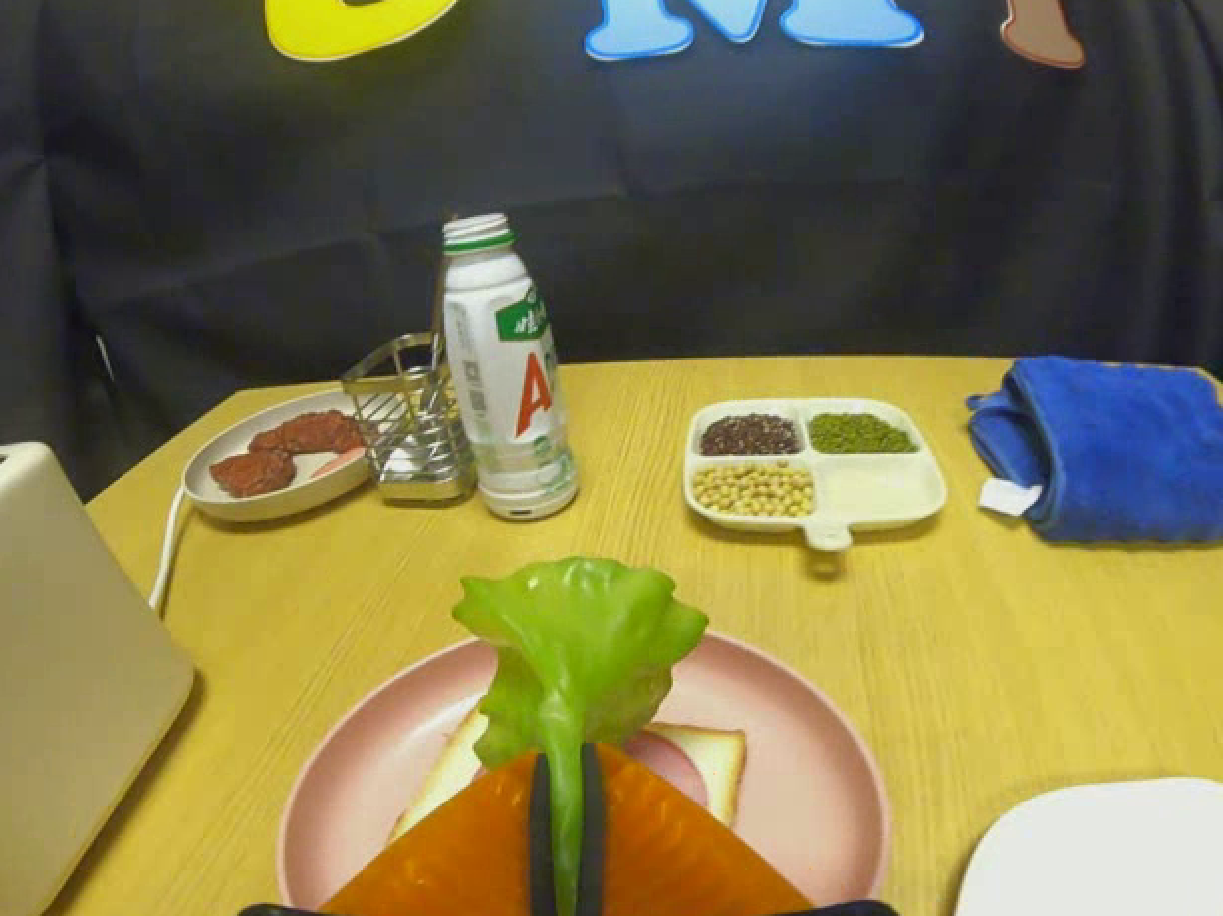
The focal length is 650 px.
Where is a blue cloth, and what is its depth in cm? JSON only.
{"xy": [1106, 435], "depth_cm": 27.9}
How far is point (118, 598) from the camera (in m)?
0.228
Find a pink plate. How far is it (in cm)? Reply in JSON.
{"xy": [815, 803], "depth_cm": 18.7}
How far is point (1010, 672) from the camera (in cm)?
23.1
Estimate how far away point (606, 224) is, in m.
0.654
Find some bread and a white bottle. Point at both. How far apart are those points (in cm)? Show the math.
Bread: pixel (718, 747), depth ~ 19.3 cm
White bottle: pixel (496, 329), depth ~ 32.1 cm
Offset in the image plane ~ 20.9 cm
Depth offset = 32.1 - 19.3 = 12.8 cm
Total distance = sqrt(offset in the image plane**2 + depth offset**2) = sqrt(20.9**2 + 12.8**2) = 24.5 cm
